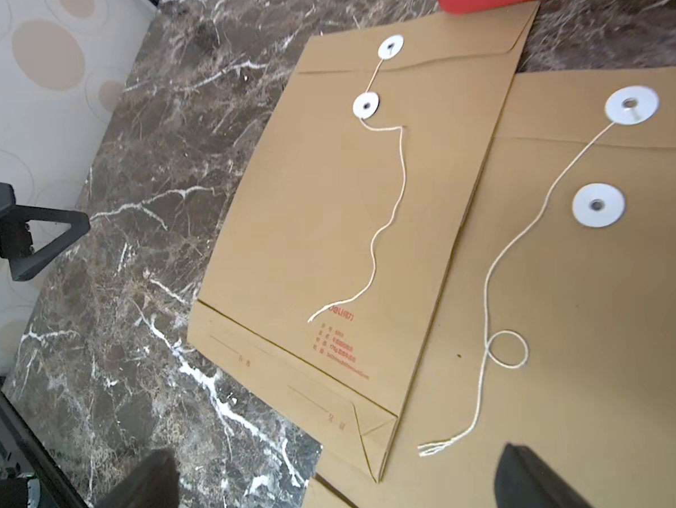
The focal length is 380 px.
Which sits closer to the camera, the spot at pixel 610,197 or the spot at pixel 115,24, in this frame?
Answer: spot at pixel 610,197
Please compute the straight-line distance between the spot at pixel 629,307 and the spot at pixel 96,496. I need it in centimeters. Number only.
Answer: 49.8
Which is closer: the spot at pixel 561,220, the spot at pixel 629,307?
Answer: spot at pixel 629,307
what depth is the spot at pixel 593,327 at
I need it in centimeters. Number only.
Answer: 20.3
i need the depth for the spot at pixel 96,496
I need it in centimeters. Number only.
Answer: 39.8
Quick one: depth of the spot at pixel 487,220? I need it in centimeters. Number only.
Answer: 25.1
